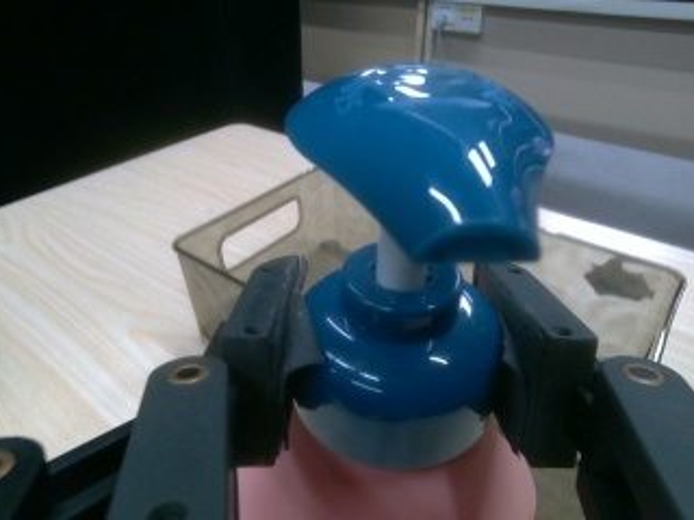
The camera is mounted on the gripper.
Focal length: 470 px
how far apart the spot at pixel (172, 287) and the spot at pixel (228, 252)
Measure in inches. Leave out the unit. 2.4
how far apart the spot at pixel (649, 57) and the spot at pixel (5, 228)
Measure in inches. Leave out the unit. 60.2
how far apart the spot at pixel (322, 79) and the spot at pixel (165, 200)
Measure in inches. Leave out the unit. 67.4
